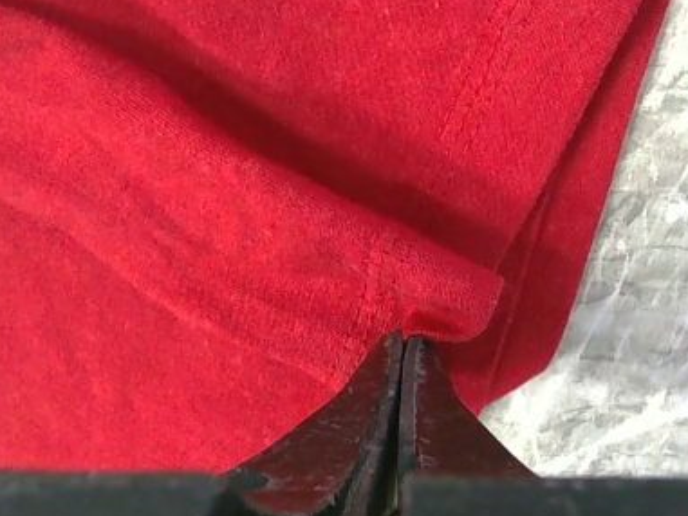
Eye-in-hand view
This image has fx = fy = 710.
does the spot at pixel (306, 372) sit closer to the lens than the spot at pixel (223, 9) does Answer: no
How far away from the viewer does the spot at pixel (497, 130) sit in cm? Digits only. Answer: 14.1
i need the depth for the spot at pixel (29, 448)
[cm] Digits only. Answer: 22.3
